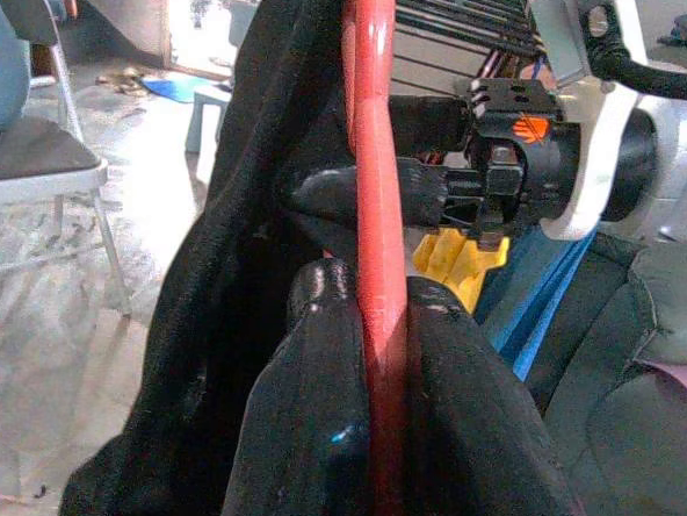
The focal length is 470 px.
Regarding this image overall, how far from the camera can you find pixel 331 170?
0.140m

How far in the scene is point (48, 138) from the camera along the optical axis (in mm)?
974

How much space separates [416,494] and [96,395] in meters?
1.033

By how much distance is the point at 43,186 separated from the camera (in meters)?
0.869

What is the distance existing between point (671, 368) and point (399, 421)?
0.903 metres

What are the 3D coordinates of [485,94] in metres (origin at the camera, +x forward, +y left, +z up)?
(0.185, -0.056, 0.064)

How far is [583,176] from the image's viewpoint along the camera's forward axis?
6.52 inches

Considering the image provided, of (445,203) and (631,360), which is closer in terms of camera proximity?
(445,203)

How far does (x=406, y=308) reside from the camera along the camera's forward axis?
0.262ft

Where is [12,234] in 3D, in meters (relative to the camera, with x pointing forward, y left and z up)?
(1.256, 0.894, 0.064)

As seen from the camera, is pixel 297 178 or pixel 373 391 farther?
pixel 297 178

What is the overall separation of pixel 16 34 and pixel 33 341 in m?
0.642

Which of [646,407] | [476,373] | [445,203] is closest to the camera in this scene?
[476,373]

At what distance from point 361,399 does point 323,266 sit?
31 millimetres

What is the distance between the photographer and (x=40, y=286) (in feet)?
3.689

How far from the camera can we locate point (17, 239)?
1240mm

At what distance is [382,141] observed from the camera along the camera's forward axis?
9.8cm

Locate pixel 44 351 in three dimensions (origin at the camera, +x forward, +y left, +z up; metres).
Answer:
(0.982, 0.631, -0.198)

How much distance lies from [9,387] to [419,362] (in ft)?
3.573

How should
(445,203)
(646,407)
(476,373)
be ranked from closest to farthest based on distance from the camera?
(476,373), (445,203), (646,407)

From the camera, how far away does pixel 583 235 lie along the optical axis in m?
0.175

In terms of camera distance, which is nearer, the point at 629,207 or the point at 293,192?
the point at 293,192

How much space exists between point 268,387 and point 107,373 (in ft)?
3.482
